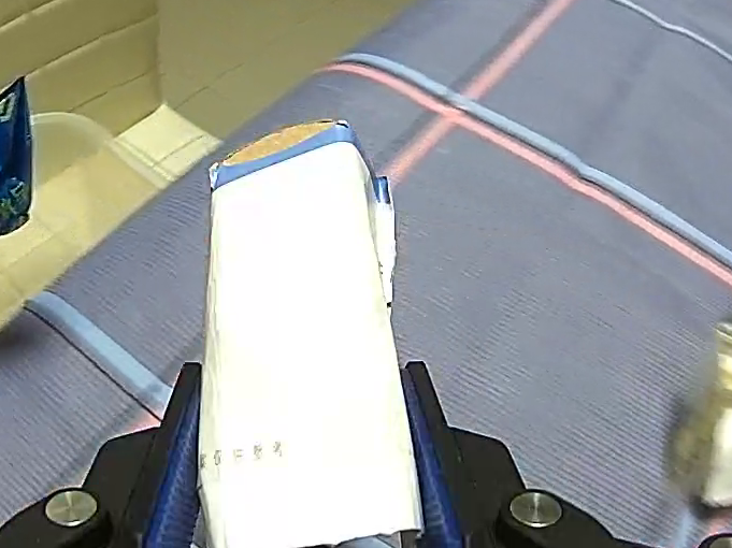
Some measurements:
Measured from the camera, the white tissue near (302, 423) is 9.5 cm away.
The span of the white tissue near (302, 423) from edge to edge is 3.0 cm.
